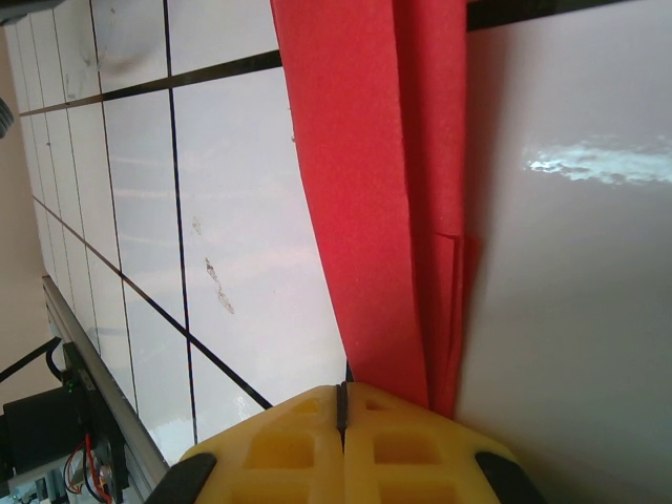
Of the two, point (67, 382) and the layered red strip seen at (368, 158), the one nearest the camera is the layered red strip seen at (368, 158).
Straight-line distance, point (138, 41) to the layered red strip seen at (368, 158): 14.2 cm.
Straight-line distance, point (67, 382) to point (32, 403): 3.4 cm.
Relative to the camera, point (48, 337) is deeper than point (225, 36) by 51.7 cm.
